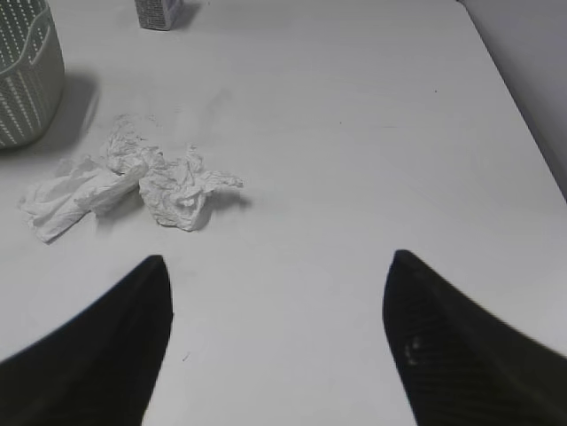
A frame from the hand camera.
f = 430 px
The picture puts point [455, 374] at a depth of 8 cm.
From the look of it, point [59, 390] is 6 cm from the camera.
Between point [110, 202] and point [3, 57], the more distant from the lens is point [3, 57].
